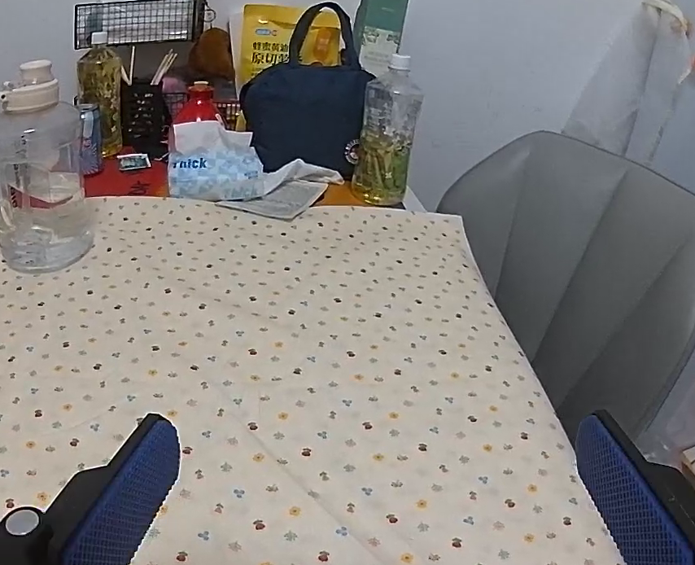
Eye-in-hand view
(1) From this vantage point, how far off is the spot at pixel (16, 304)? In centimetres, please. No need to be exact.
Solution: Looking through the camera, the spot at pixel (16, 304) is about 45 centimeters away.
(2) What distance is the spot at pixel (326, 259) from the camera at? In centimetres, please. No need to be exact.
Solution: Along the camera's viewing axis, the spot at pixel (326, 259) is 61 centimeters out.
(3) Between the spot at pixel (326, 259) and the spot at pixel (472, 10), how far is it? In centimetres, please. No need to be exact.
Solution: The Euclidean distance from the spot at pixel (472, 10) to the spot at pixel (326, 259) measures 81 centimeters.
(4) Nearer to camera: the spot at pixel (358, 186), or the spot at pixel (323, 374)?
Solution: Looking at the spot at pixel (358, 186) and the spot at pixel (323, 374), the camera sits closer to the spot at pixel (323, 374).
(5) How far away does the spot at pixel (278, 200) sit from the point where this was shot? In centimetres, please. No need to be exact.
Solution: The range from the camera to the spot at pixel (278, 200) is 74 centimeters.
